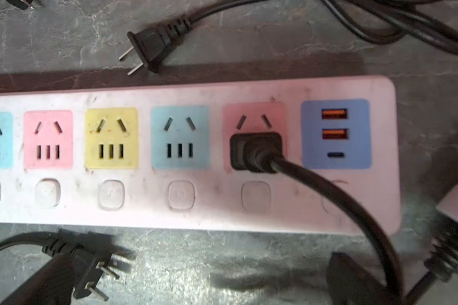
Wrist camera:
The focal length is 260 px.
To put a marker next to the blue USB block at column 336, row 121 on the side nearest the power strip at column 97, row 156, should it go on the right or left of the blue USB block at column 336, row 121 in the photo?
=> Left
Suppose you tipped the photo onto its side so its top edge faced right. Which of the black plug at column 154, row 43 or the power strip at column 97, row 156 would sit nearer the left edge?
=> The power strip
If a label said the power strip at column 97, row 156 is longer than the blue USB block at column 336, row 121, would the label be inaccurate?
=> No
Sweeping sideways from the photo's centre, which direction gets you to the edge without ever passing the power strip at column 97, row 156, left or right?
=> Right
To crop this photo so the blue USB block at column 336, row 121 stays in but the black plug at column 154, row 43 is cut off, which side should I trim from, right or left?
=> Left
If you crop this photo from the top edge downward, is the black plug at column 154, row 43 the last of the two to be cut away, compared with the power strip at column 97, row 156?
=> No
